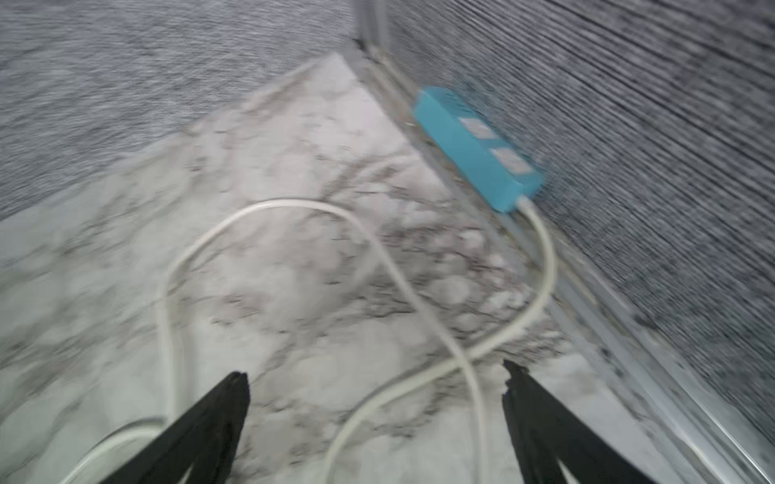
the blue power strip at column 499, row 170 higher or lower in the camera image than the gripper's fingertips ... higher
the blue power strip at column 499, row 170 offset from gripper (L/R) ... right by 11 cm
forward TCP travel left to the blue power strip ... 20 cm
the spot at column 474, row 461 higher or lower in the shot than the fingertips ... lower
